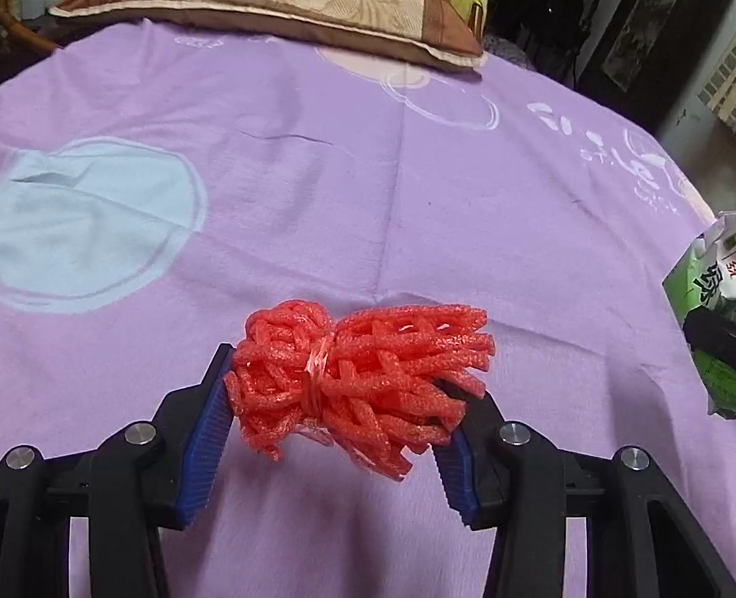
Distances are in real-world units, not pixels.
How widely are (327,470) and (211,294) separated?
0.329 ft

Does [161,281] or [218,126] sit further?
[218,126]

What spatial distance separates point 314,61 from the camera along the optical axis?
0.42m

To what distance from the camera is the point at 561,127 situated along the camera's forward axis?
0.50 m

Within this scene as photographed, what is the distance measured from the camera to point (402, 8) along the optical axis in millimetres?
459

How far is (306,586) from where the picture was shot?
5.17 inches

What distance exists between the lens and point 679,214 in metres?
0.47

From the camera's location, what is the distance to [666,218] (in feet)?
1.43

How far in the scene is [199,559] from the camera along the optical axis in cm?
12.6

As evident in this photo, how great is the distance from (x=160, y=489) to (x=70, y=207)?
20.9 cm

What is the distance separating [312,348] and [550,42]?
99.20 inches

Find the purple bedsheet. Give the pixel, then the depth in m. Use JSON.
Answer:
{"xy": [260, 192], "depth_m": 0.254}

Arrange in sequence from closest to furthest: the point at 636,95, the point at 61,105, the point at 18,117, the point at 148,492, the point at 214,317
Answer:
the point at 148,492 < the point at 214,317 < the point at 18,117 < the point at 61,105 < the point at 636,95

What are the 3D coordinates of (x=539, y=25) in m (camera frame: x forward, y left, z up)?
(1.858, -1.008, 1.482)

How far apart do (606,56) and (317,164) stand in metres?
2.09

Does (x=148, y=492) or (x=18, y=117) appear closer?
(x=148, y=492)

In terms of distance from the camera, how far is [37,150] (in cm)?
21.2

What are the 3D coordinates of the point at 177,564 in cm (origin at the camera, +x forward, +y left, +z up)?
(12.1, 6.6, -10.0)
